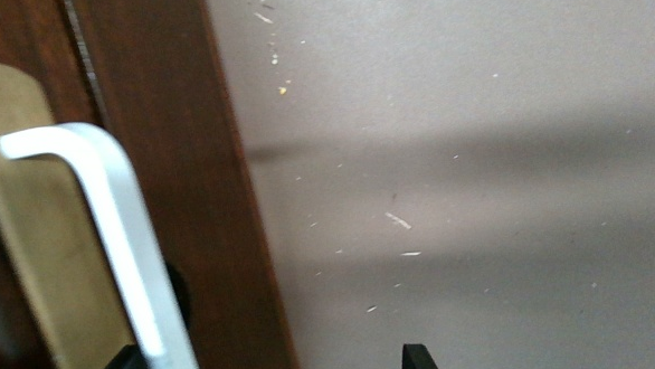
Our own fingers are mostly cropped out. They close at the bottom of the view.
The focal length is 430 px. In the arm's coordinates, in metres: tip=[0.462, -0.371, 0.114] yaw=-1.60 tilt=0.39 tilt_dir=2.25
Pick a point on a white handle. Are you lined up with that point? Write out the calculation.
White handle: pixel (100, 162)
Going straight down, the gripper lands at: (340, 234)
Gap right in the image ≈ -0.037 m
Gap up in the image ≈ 0.084 m
Image right, in the arm's axes = (cos(yaw), sin(yaw)) = (cos(-1.60), sin(-1.60)) = (-0.029, -1.000)
Image up, in the arm's axes = (-sin(yaw), cos(yaw)) = (1.000, -0.029)
Move = gap right × image right + gap up × image up = -0.037 × (-0.029, -1.000) + 0.084 × (1.000, -0.029) = (0.085, 0.035) m
Target = tip + move = (0.462, -0.371) + (0.085, 0.035) = (0.547, -0.336) m
Distance to move = √(0.085² + 0.035²) = 0.092 m
Lined up (within 0.02 m)? 0.092 ≥ 0.02, so no
